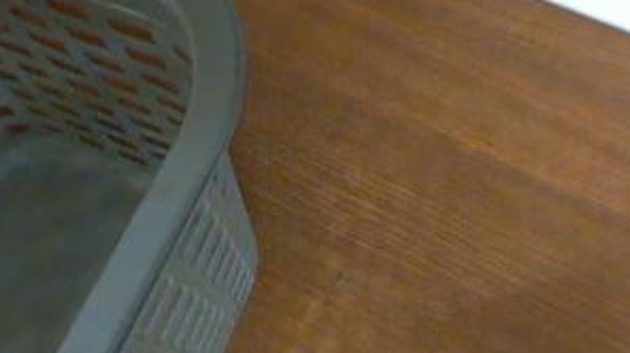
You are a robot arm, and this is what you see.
Query: distance camera the surface at (590, 171)
(in inches) A rough figure will do. Format: JSON
Result: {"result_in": 20}
Query: i need the depth for the surface at (618, 118)
(in inches) A rough figure will do. Format: JSON
Result: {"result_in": 20}
Query: Where along the depth axis is the surface at (482, 328), counting from the camera, in inches? A rough figure will do. Format: JSON
Result: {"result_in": 19}
Query: Estimate depth: the surface at (492, 311). (in inches) A rough figure will do. Format: JSON
Result: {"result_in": 19}
Query: How far off is the surface at (545, 217) from whoever took this picture, in inches? A rough figure will do. Format: JSON
Result: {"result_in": 20}
Query: How far is the surface at (118, 258) away from the surface at (590, 171), in inches? A rough figure will do. Format: JSON
Result: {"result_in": 15}
Query: which one is more distant the surface at (426, 162) or the surface at (118, 258)
Format: JSON
Result: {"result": "surface at (426, 162)"}
